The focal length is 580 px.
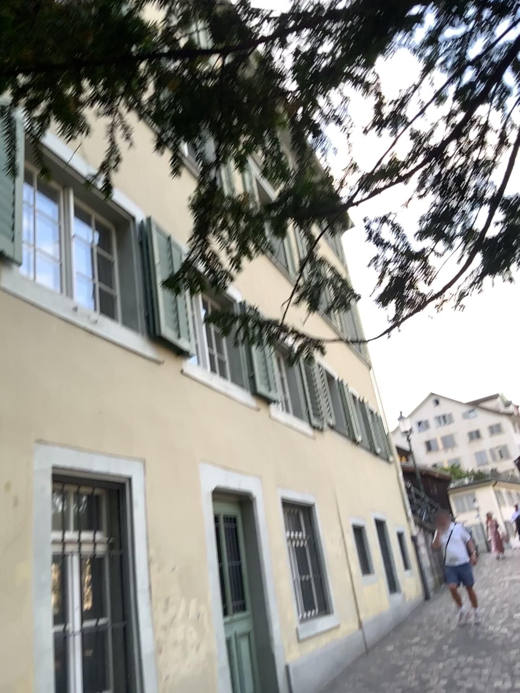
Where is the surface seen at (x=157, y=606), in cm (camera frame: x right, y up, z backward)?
(-75, -188, -416)

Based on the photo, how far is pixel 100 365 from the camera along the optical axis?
4.28 m

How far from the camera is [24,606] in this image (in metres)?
3.05

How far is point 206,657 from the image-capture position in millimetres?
4516

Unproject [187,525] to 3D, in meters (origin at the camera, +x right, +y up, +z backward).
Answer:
(-0.61, -1.49, -4.77)

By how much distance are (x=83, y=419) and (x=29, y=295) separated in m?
0.91

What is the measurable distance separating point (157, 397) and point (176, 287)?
3802mm

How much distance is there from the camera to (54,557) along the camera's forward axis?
11.9ft

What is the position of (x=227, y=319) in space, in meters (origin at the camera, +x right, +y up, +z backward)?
(-0.10, 0.07, -1.72)

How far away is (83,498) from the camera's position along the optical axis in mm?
3932

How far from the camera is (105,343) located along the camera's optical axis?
4406mm

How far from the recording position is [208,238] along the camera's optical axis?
1178 millimetres

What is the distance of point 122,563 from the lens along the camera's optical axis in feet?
13.3

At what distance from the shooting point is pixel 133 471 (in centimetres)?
425
